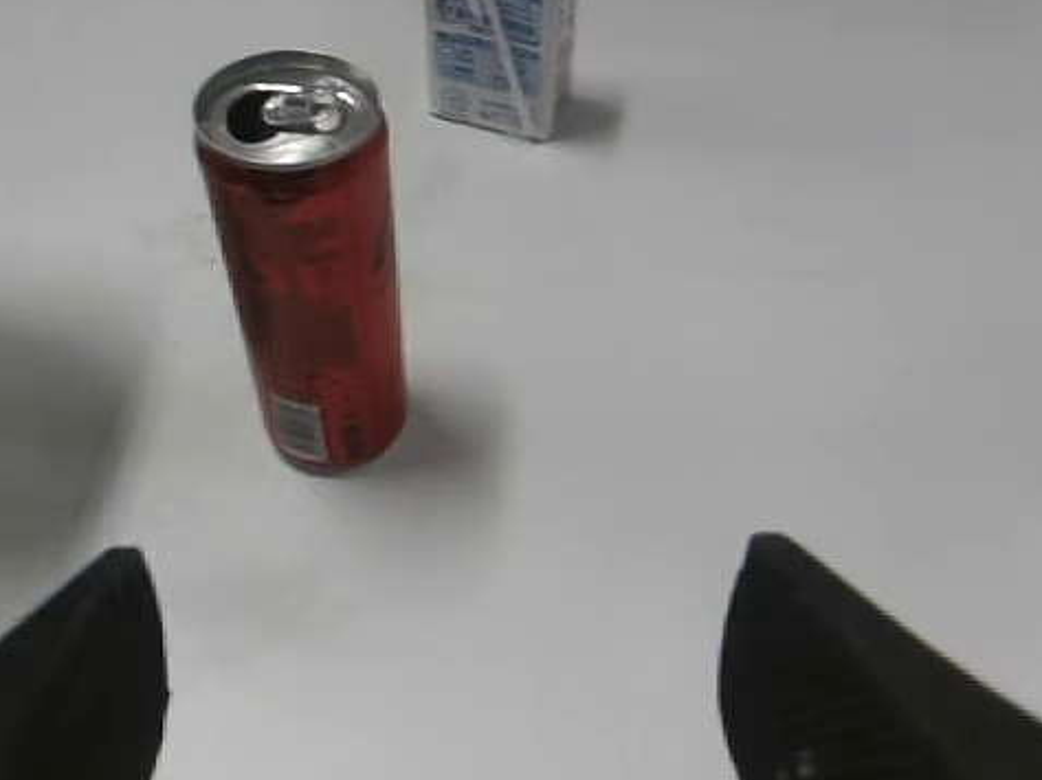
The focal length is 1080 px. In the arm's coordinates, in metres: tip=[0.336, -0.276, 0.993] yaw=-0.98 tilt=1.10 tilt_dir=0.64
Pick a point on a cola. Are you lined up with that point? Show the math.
Cola: at (304, 264)
Going straight down, the gripper lands: below the picture
Offset right in the picture ≈ -0.048 m
Offset up in the picture ≈ 0.169 m
Picture right, in the arm's axes = (cos(yaw), sin(yaw)) = (cos(-0.98), sin(-0.98)) = (0.557, -0.830)
Picture up, in the arm's axes = (-sin(yaw), cos(yaw)) = (0.830, 0.557)
Move = offset right × picture right + offset up × picture up = -0.048 × (0.557, -0.830) + 0.169 × (0.830, 0.557) = (0.114, 0.134) m
Target = tip + move = (0.336, -0.276) + (0.114, 0.134) = (0.450, -0.142) m
Distance to move = √(0.114² + 0.134²) = 0.176 m
Lined up (within 0.02 m)? 0.176 ≥ 0.02, so no
